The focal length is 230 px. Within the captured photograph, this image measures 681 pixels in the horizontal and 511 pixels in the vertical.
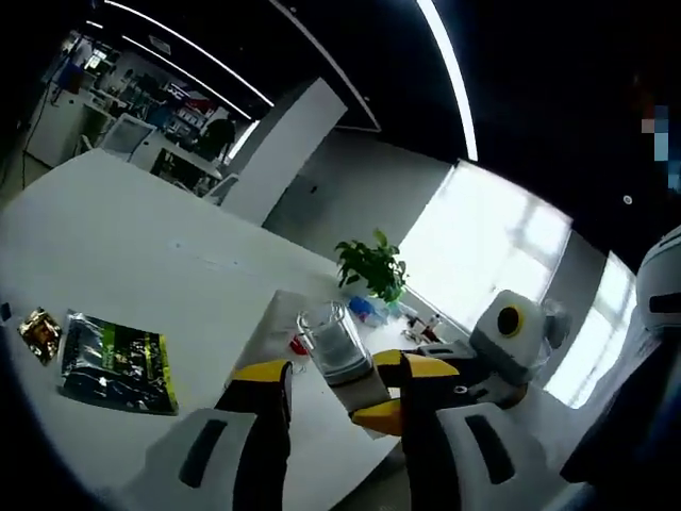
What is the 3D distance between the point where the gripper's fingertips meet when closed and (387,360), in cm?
5.3

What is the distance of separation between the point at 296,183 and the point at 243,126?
299.4 centimetres

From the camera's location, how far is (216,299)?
403 millimetres

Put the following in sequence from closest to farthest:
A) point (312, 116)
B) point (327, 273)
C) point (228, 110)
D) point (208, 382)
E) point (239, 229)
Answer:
point (208, 382)
point (239, 229)
point (327, 273)
point (312, 116)
point (228, 110)

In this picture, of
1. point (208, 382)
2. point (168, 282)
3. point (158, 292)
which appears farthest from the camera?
point (168, 282)

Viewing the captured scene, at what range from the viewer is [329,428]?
0.905 ft

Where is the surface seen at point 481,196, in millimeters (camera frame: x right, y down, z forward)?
(1694, -728, 2361)

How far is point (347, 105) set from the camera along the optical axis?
3190mm

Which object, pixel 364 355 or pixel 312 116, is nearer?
pixel 364 355

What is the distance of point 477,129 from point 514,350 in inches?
112.52

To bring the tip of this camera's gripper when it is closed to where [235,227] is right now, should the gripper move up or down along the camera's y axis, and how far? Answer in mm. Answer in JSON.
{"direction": "up", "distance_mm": 174}

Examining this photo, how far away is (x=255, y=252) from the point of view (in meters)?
0.81

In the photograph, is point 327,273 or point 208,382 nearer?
point 208,382

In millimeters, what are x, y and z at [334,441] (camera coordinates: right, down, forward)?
(-15, 280, 254)

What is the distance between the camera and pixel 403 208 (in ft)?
9.24

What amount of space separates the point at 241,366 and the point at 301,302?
100 millimetres

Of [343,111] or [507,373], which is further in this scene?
[343,111]

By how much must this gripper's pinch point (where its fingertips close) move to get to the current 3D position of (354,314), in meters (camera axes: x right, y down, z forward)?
(0.044, 0.193, 0.783)

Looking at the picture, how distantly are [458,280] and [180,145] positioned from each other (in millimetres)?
3811

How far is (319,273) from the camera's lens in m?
1.18

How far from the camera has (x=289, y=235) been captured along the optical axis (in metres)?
3.60

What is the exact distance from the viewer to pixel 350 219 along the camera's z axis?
3.14m

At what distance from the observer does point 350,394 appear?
108mm

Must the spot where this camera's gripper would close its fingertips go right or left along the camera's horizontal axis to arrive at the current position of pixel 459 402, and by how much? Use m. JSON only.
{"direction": "right", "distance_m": 0.043}

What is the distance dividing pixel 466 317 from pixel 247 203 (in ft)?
10.03

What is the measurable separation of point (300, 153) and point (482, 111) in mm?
2438

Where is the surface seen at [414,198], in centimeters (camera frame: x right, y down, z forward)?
(90.9, -73.8, 278.3)
